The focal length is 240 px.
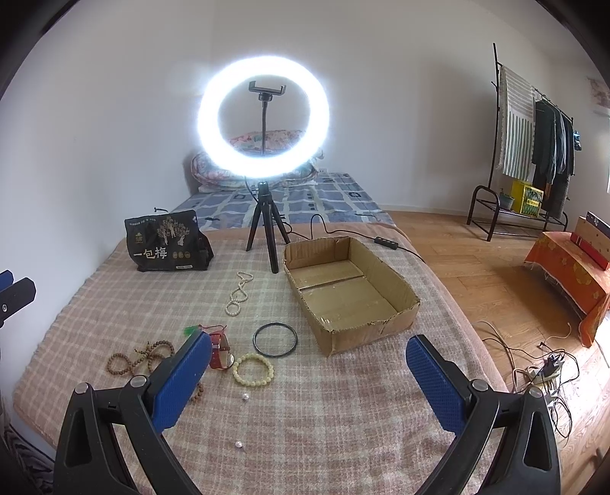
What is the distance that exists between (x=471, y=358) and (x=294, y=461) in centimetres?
30.9

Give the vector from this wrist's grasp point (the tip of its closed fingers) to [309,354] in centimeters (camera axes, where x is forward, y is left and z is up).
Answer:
(20.6, -0.2, -9.9)

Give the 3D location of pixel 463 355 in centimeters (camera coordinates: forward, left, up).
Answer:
(30.3, -25.8, -14.9)

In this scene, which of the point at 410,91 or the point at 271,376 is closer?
the point at 271,376

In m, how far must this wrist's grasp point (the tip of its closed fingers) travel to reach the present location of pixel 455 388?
0.085

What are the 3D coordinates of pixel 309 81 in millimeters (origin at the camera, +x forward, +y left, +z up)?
(352, -5, 356)

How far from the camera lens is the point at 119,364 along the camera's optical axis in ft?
0.931

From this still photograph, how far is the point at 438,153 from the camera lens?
1.579 metres

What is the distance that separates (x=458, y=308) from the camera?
425 millimetres

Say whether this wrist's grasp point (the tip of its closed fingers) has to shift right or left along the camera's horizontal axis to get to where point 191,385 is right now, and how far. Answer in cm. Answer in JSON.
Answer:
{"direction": "left", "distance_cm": 5.0}

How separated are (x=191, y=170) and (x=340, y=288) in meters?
1.137

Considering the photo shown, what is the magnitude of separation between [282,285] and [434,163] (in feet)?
6.033

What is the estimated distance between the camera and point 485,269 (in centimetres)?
110.2

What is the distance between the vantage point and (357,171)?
1706 millimetres

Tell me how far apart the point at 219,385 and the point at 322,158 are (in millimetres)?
1229

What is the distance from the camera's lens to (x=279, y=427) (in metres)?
0.236

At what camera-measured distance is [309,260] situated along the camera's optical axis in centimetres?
52.8

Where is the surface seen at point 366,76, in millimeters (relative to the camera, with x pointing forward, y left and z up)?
(1281, -441, 1400)

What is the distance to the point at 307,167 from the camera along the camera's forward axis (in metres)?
1.229

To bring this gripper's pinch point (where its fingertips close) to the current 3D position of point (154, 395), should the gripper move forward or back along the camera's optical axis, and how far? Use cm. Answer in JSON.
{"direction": "back", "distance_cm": 7.2}

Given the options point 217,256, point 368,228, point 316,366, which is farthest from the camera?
point 368,228

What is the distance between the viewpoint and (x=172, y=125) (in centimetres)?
91.0

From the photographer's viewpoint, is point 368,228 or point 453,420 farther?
point 368,228

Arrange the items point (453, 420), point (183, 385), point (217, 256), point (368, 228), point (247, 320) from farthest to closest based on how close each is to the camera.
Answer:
point (368, 228), point (217, 256), point (247, 320), point (183, 385), point (453, 420)

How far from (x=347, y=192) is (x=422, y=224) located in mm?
812

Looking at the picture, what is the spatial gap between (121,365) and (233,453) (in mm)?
254

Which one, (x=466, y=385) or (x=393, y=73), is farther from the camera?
(x=393, y=73)
